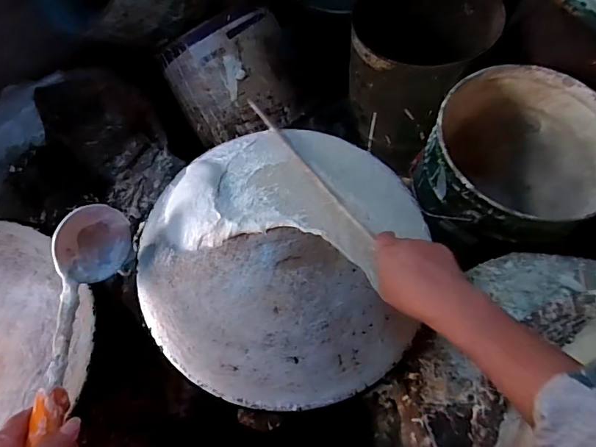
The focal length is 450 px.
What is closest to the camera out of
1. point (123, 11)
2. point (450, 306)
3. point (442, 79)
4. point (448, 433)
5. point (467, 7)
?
point (450, 306)

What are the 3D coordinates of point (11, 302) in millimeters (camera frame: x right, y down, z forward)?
(-368, 102, 547)

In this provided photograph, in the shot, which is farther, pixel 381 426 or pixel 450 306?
pixel 381 426

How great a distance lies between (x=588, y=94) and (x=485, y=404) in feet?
1.752

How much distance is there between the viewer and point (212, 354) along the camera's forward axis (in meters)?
0.523

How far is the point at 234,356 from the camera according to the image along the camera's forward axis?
52.2 cm

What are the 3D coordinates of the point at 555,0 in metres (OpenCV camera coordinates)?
(0.430, -0.373, 0.781)

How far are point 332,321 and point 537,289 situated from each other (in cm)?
34.0

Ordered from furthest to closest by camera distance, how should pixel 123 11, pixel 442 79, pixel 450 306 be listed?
1. pixel 442 79
2. pixel 123 11
3. pixel 450 306

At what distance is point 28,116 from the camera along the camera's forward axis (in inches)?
33.91

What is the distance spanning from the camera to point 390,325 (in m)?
0.535

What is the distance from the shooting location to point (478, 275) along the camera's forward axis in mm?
684

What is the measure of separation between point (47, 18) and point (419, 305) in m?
0.852

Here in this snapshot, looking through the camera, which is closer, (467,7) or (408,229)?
(408,229)

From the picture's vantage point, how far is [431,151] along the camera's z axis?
0.775 m

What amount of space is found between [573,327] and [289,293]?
1.180 feet

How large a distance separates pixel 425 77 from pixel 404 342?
0.496 meters

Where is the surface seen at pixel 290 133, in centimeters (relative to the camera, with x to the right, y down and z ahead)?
(-1.1, -13.2, 65.3)

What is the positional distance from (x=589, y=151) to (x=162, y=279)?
2.380 ft

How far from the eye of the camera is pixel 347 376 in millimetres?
517

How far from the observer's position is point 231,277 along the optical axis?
55.2 centimetres

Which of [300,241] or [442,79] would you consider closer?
[300,241]

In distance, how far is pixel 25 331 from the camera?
0.530 meters
